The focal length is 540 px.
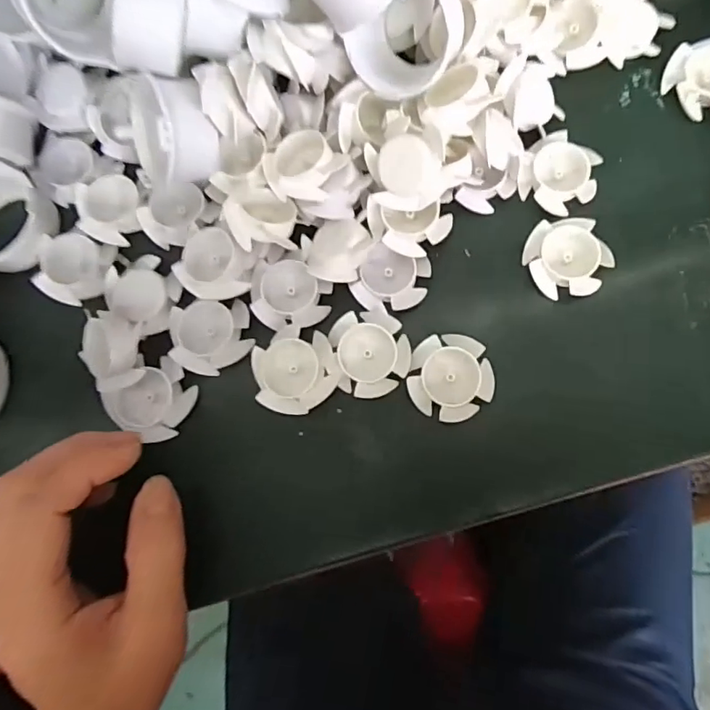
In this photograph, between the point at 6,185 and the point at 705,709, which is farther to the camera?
the point at 705,709

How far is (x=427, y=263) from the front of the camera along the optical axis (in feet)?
0.868

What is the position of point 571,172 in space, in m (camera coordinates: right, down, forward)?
(0.114, -0.096, 0.265)

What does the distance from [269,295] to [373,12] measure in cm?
14.0

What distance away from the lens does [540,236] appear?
0.854 ft

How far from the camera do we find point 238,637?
499mm

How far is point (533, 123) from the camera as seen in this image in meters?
0.261

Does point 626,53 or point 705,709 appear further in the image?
point 705,709

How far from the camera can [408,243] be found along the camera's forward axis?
0.848 feet

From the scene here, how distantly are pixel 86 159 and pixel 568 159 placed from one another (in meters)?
0.255

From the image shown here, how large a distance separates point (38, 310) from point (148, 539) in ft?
0.455

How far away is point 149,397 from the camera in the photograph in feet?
0.876

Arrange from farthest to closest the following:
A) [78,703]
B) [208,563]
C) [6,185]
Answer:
[6,185], [208,563], [78,703]

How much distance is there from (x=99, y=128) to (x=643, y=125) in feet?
0.956

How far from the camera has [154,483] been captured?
0.235m

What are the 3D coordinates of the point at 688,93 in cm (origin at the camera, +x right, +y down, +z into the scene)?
(17.3, -13.6, 25.5)

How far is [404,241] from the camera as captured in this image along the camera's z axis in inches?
10.14

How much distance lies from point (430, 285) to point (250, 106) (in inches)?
4.81

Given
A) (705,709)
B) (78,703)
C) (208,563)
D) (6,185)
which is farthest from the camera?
(705,709)

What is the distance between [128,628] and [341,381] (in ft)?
0.414

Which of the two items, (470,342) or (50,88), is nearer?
(470,342)

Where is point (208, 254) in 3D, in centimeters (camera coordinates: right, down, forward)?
(-7.2, -5.1, 26.7)

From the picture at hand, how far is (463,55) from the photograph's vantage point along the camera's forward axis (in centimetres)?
24.3
